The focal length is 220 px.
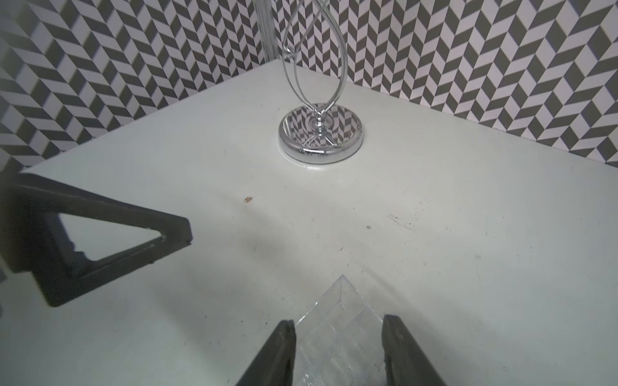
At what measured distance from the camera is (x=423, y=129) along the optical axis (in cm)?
40.9

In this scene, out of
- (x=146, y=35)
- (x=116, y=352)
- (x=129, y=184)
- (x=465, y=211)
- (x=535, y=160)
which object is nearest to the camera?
(x=116, y=352)

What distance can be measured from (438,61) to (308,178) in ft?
1.085

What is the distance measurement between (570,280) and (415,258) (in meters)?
0.163

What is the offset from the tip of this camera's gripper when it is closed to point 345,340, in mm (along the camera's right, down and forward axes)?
(17, 66, 100)

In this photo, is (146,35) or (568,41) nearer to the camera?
(568,41)

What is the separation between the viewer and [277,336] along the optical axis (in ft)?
0.254

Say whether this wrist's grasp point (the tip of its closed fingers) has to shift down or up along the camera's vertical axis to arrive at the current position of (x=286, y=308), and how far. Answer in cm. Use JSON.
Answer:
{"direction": "down", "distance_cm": 4.7}

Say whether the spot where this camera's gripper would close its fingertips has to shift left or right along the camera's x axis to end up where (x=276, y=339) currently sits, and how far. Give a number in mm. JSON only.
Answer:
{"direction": "left", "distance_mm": 18}

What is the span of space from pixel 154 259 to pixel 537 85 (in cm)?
53.3

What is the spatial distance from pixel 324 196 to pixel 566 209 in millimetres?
327

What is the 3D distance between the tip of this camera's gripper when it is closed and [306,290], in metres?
0.135

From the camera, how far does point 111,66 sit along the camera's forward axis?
39.1 centimetres

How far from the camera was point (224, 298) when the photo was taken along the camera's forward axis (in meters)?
0.218

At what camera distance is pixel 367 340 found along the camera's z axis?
0.195m

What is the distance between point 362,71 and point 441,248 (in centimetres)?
42.3

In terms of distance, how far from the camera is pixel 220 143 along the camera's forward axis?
381 millimetres

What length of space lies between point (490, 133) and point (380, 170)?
24.0 centimetres

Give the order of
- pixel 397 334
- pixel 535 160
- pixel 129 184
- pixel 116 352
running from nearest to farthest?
pixel 397 334, pixel 116 352, pixel 129 184, pixel 535 160

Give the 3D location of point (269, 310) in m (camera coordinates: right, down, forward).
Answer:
(-0.056, 0.099, 0.211)

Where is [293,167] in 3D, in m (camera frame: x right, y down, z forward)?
(-0.053, -0.053, 0.344)

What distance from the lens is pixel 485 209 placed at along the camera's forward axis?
0.954ft

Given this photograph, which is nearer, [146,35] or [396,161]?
[396,161]

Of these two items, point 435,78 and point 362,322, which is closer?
point 362,322

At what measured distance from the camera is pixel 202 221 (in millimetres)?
277

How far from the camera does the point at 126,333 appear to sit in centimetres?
19.8

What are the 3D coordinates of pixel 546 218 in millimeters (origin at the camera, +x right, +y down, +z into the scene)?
(288, 19, 281)
